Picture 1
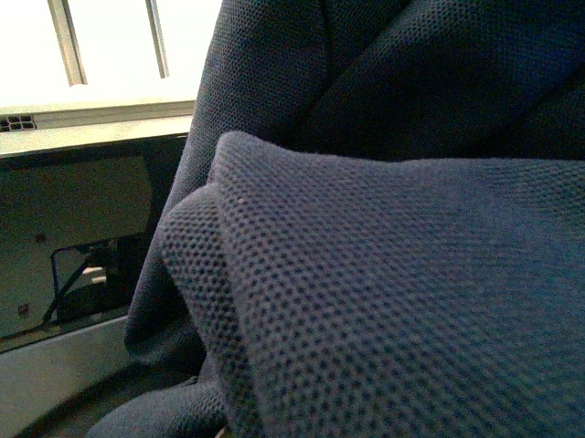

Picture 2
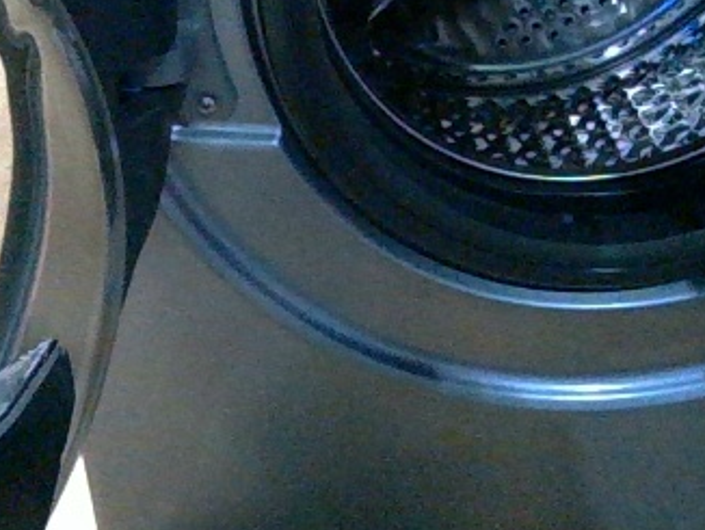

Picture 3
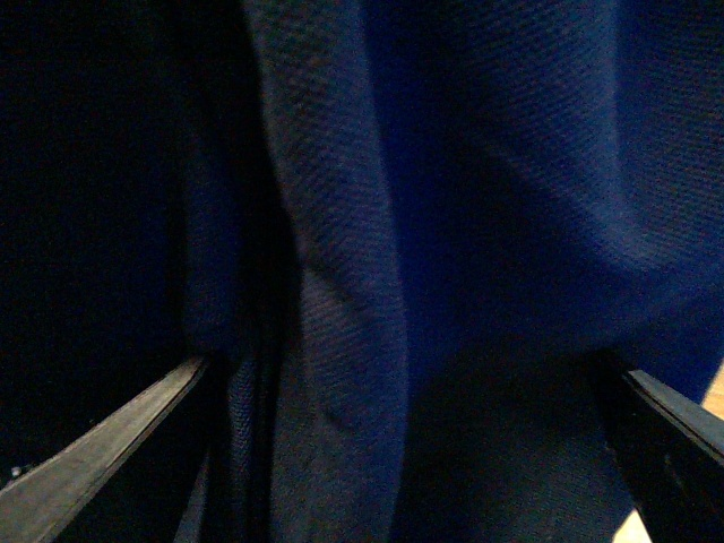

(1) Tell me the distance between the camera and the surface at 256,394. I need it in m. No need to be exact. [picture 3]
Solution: About 0.09 meters.
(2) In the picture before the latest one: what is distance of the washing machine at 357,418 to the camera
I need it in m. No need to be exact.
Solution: It's roughly 0.55 meters from the lens.
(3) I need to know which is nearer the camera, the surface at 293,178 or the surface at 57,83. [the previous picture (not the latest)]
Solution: The surface at 57,83 is closer to the camera.
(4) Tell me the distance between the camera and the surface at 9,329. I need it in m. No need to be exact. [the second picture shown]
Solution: The depth is 0.34 meters.
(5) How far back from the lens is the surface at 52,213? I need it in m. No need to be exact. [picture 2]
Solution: Depth: 0.29 meters.
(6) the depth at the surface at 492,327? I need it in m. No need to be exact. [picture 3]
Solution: Maybe 0.09 meters.
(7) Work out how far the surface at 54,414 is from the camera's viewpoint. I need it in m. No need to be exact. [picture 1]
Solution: It's roughly 0.18 meters from the lens.
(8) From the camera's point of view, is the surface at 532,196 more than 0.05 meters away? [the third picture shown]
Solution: yes
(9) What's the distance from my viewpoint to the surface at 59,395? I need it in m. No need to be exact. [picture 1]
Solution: Roughly 0.18 meters from the viewpoint.
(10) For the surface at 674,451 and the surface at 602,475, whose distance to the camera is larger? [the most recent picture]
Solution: The surface at 602,475 is the farther one.
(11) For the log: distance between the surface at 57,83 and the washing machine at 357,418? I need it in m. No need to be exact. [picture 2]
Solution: Somewhere around 0.36 meters.
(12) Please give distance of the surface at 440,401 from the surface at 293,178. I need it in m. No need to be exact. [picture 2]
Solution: roughly 0.18 meters
